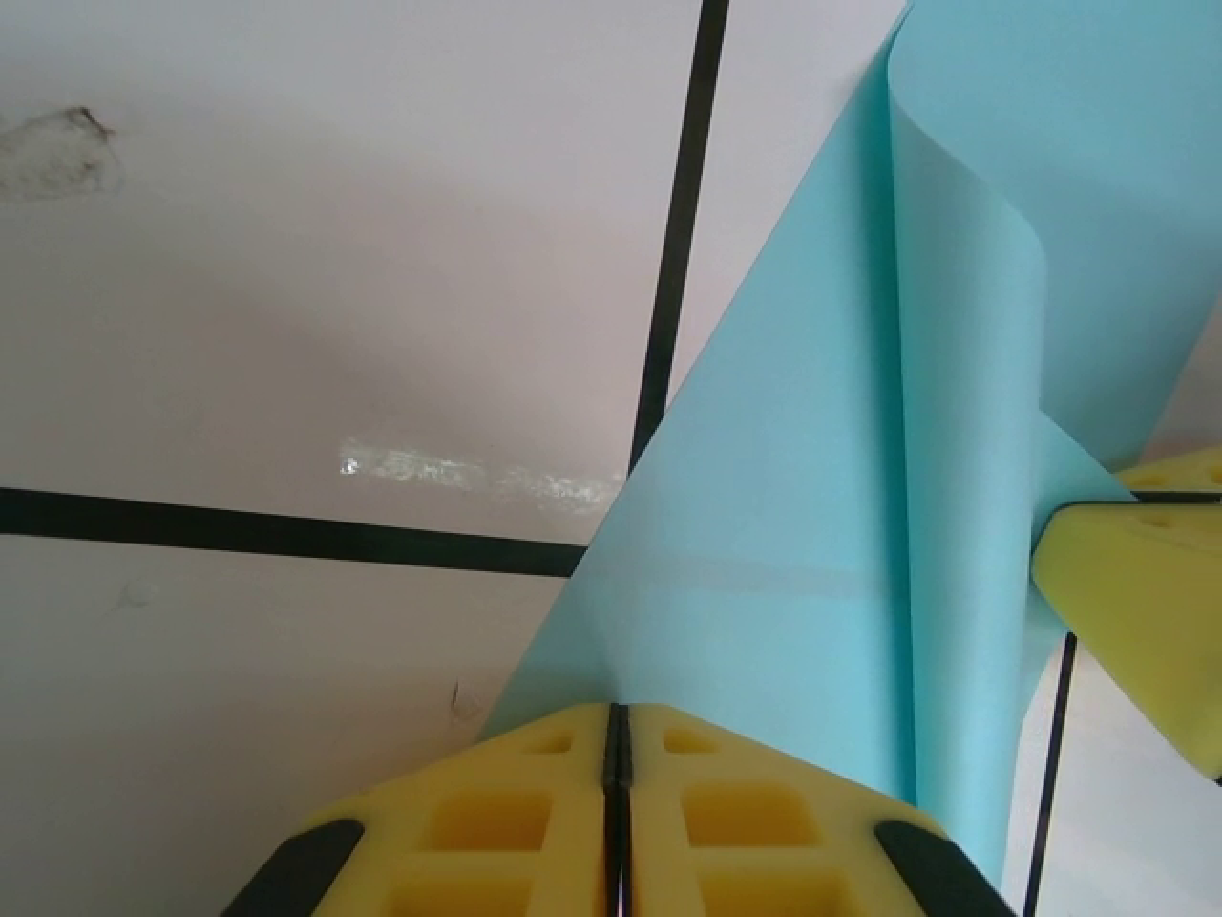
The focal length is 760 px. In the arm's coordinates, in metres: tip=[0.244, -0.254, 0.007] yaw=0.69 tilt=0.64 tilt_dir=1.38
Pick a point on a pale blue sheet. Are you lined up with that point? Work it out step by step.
Pale blue sheet: pixel (799, 577)
Going straight down, the gripper lands at: (612, 733)
Error right in the image: about 0.030 m
Error up in the image: about 0.017 m
Image right, in the arm's axes = (cos(yaw), sin(yaw)) = (cos(0.69), sin(0.69)) = (0.771, 0.637)
Image up, in the arm's axes = (-sin(yaw), cos(yaw)) = (-0.637, 0.771)
Move = error right * image right + error up * image up = 0.030 * (0.771, 0.637) + 0.017 * (-0.637, 0.771) = (0.012, 0.032) m
New position = tip + move = (0.244, -0.254) + (0.012, 0.032) = (0.256, -0.222) m
Length of the move = sqrt(0.012^2 + 0.032^2) = 0.034 m
Lined up (within 0.02 m)? 0.034 >= 0.02, so no
